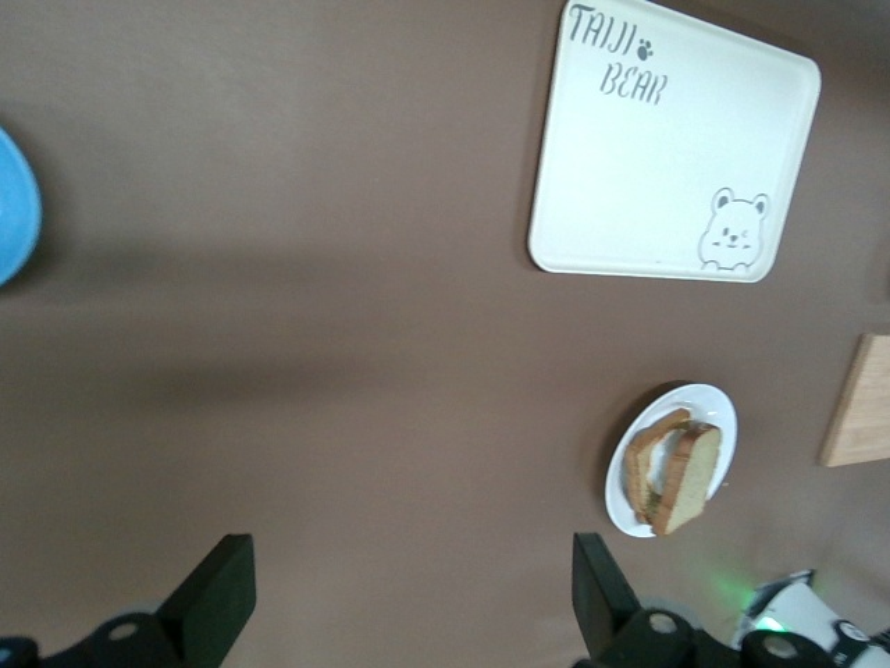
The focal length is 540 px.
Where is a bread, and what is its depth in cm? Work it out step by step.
Location: (690, 466)
Edges: (670, 533), (705, 423)
Apparent size = √((705 − 670)² + (533 − 423)²) = 115 px
Physical size ≈ 14.7 cm
Depth = focal length × physical size / apparent size = 540 × 14.7 / 115 = 69.0 cm
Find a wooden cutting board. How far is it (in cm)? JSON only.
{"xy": [860, 425], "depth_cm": 93.2}
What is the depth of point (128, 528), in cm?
45.9
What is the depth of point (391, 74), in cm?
44.1
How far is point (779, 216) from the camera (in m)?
0.691
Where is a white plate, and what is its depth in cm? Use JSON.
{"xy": [709, 404], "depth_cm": 70.7}
